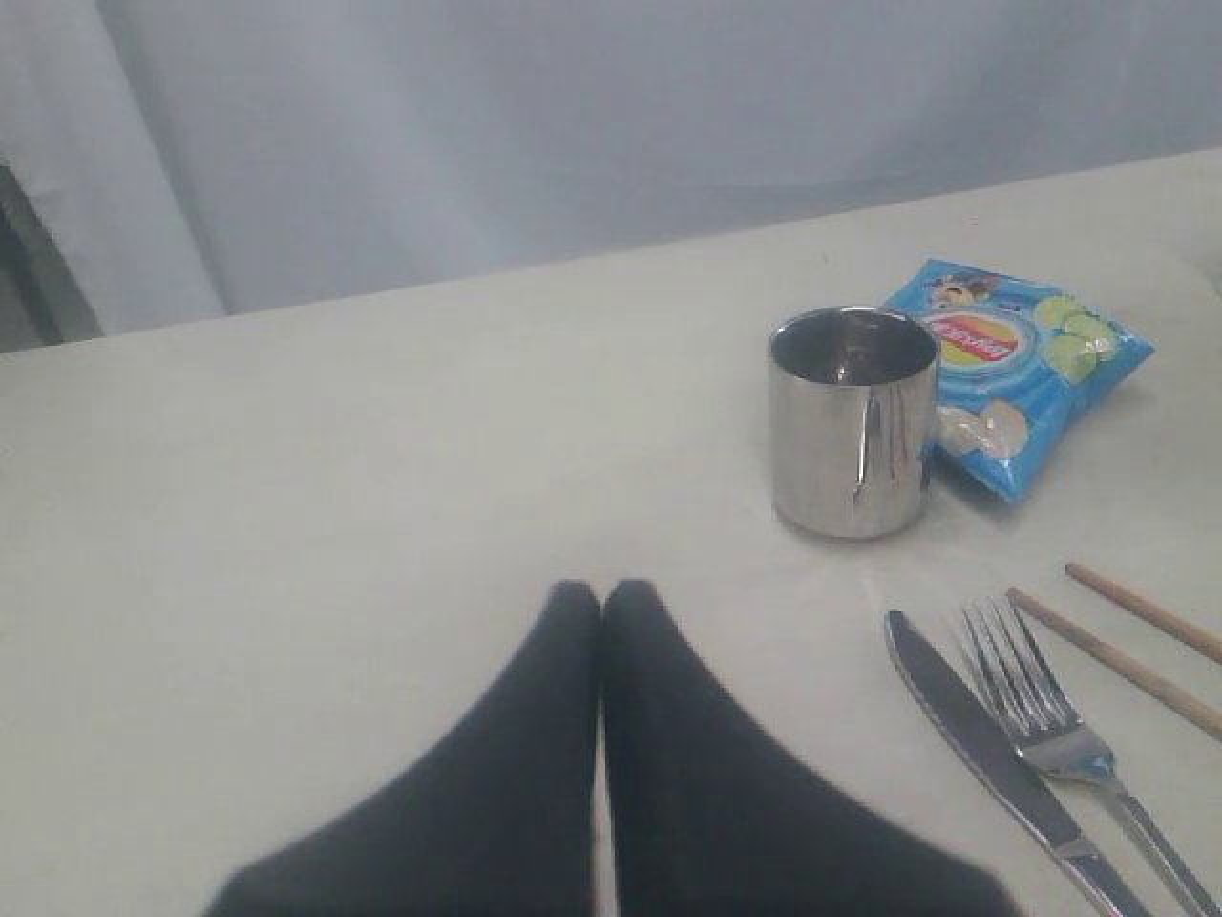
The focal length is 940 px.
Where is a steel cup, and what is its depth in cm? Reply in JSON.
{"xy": [854, 421], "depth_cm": 34.2}
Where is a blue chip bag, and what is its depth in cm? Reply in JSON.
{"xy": [1011, 363], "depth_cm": 40.4}
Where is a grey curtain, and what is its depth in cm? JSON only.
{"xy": [573, 115], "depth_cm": 88.7}
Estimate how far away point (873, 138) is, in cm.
94.5
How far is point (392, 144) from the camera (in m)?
0.885
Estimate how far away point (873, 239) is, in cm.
64.0
